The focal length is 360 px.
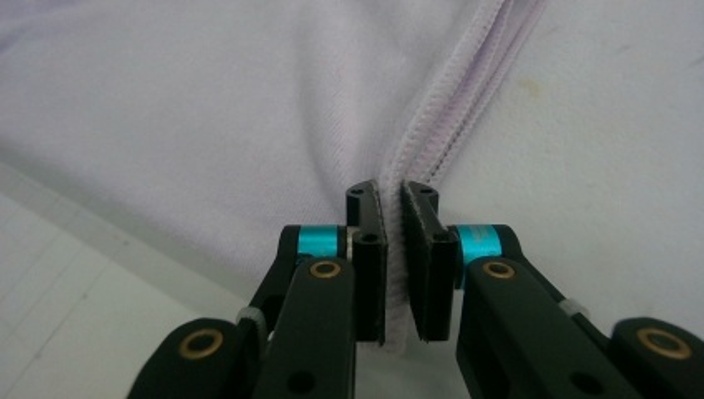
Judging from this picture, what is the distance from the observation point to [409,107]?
0.13m

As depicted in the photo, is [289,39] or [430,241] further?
[289,39]

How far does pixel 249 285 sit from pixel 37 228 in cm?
12.5

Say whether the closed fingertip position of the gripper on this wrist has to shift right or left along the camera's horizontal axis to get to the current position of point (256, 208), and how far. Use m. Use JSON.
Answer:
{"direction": "left", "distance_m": 0.046}

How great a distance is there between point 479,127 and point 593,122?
0.04 meters

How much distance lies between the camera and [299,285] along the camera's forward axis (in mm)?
65

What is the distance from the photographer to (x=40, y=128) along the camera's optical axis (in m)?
0.22

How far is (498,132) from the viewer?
0.13 meters

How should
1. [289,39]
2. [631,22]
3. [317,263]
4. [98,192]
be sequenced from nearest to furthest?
[317,263] → [631,22] → [98,192] → [289,39]

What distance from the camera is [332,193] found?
124 millimetres

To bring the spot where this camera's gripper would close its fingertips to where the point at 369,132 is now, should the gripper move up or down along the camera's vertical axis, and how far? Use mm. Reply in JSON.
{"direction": "up", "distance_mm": 32}

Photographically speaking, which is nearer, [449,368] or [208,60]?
[449,368]

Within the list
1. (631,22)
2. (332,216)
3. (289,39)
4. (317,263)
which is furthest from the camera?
(289,39)

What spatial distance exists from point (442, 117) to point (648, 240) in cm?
6.8

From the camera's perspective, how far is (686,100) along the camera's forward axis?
0.12 meters

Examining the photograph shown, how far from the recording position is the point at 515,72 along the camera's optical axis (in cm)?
13.6

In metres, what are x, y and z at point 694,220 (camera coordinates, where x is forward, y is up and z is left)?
(0.099, -0.006, -0.095)

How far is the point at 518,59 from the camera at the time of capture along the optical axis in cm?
14.1

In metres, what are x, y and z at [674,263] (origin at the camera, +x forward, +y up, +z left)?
(0.095, -0.017, -0.086)

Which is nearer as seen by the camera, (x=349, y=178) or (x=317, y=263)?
(x=317, y=263)

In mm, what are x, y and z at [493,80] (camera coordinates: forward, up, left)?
(131, 43, -52)

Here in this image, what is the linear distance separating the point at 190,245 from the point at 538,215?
0.12m

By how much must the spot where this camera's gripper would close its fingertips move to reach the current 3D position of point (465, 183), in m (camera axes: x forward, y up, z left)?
(0.011, 0.012, -0.030)

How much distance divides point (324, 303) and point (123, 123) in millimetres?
189

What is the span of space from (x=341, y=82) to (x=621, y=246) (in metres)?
0.12

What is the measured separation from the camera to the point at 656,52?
0.13 meters

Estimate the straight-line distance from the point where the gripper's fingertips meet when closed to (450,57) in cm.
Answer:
6.3
